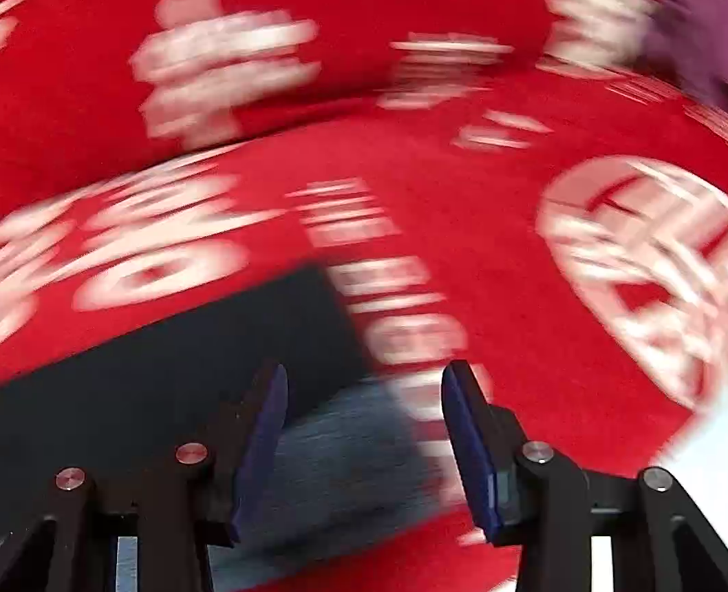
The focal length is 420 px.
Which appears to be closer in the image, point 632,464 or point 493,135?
point 632,464

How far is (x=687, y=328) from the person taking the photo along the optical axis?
262 mm

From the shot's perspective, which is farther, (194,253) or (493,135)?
(493,135)

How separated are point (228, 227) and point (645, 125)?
0.539 metres

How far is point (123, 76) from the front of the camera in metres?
0.399

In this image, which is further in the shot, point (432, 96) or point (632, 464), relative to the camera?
point (432, 96)

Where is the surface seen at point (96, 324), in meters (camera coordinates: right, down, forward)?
(-0.197, 0.024, 0.269)

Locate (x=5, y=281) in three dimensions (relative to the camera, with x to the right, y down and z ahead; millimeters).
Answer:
(-371, -6, 324)

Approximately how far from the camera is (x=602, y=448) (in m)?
0.215

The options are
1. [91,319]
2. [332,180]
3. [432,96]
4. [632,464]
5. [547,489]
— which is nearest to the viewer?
[547,489]

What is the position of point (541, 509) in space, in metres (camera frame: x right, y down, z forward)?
(0.034, 0.042, 0.069)

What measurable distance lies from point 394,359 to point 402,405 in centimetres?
3.0

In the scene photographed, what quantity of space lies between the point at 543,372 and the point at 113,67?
21.20 inches

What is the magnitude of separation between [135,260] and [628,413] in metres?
0.386

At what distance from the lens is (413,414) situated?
227mm

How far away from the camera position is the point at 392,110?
0.525 m

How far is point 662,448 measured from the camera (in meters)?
0.219

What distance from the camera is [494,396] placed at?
235 mm

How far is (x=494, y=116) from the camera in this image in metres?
0.489

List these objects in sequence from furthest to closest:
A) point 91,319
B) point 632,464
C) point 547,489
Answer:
point 91,319 > point 632,464 > point 547,489

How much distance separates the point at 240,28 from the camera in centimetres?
42.5

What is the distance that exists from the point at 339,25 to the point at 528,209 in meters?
0.352

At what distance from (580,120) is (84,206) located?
62.7 centimetres
